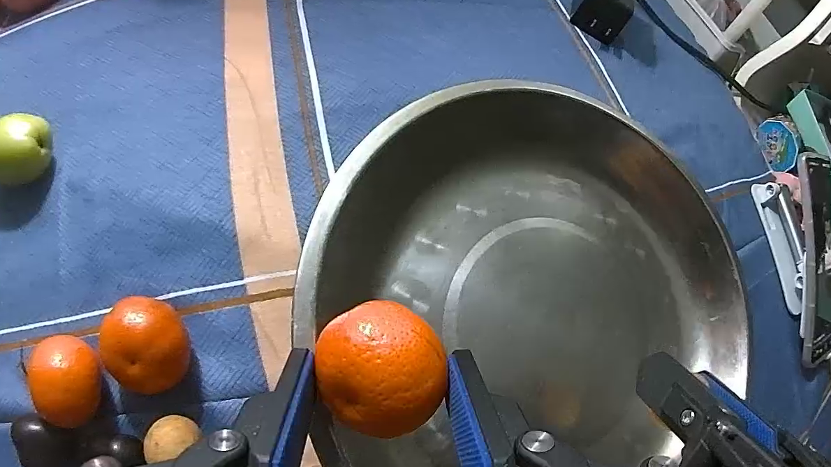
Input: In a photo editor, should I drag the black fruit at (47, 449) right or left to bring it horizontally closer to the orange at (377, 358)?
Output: right
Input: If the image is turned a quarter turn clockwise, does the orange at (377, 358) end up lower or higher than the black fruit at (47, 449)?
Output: lower
